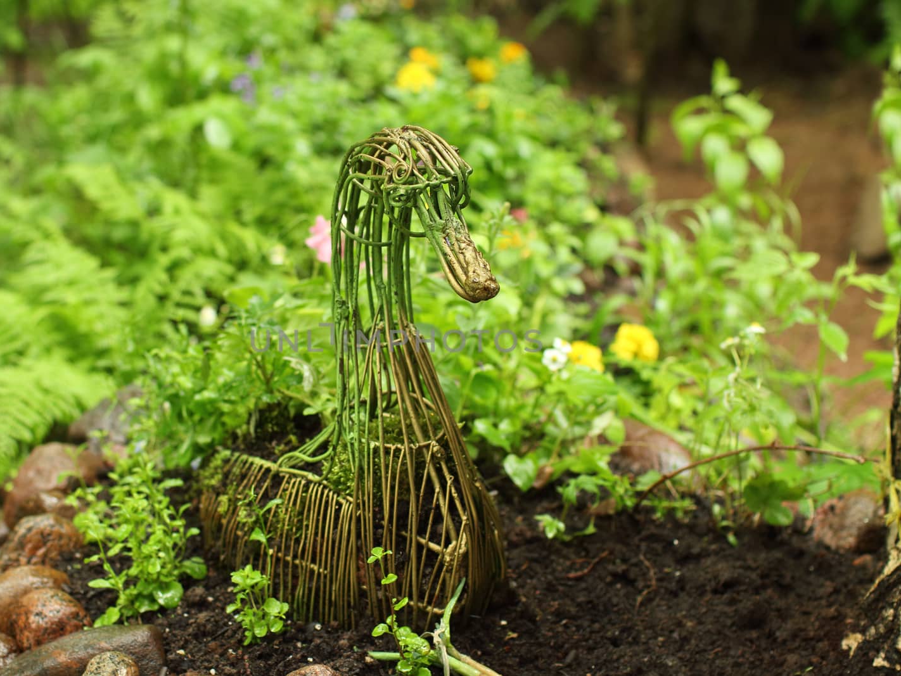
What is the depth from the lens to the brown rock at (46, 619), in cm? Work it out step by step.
Edges: (12, 631), (80, 603)
Real span across the view ≈ 17.6 cm
Span in the image = √((80 - 12)² + (631 - 603)²) = 74 px
Focal length ≈ 850 px
Distance = focal length × real span / span in the image = 850 × 17.6 / 74 = 202.2 cm
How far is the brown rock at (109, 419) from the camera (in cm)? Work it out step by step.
Edges: (71, 440), (141, 390)
Real span across the view ≈ 29.0 cm
Span in the image = √((141 - 71)² + (440 - 390)²) = 86 px
Distance = focal length × real span / span in the image = 850 × 29.0 / 86 = 286.6 cm
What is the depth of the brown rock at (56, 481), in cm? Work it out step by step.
Edges: (72, 445), (11, 528)
Real span across the view ≈ 32.2 cm
Span in the image = √((72 - 11)² + (528 - 445)²) = 103 px
Distance = focal length × real span / span in the image = 850 × 32.2 / 103 = 265.7 cm
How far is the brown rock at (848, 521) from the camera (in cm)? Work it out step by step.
Edges: (811, 525), (885, 525)
Real span across the view ≈ 21.3 cm
Span in the image = 885 - 811 = 74 px
Distance = focal length × real span / span in the image = 850 × 21.3 / 74 = 244.7 cm
